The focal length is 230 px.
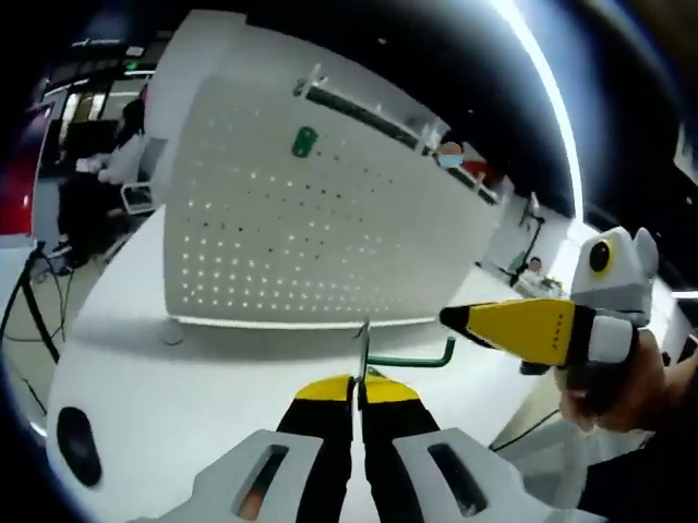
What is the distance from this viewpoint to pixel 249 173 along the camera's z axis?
0.858 ft

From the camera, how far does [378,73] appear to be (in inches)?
90.56

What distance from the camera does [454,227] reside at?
1.613 ft

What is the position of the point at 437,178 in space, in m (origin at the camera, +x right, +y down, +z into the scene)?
(0.162, -0.169, 0.400)

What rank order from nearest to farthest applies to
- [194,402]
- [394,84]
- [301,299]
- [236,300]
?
[194,402] → [236,300] → [301,299] → [394,84]

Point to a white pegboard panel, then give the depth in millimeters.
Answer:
(316, 207), 331 millimeters

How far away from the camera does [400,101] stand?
8.624 ft

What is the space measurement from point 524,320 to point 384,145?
325mm

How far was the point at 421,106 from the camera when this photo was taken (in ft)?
9.130

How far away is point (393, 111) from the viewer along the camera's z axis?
8.772 feet

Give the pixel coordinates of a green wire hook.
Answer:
(414, 362)

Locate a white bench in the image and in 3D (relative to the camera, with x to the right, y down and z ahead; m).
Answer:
(175, 392), at (-0.232, 0.164, 0.201)

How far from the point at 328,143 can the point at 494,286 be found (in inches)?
63.87

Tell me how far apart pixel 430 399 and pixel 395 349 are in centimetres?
14.1

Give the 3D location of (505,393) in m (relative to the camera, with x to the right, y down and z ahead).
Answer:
(0.379, 0.315, 0.418)

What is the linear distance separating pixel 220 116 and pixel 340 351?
42.6cm

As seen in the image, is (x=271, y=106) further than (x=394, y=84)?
No

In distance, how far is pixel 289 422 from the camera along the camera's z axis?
0.066 metres

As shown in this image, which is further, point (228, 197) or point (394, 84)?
point (394, 84)

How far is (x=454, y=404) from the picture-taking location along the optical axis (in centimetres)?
36.2
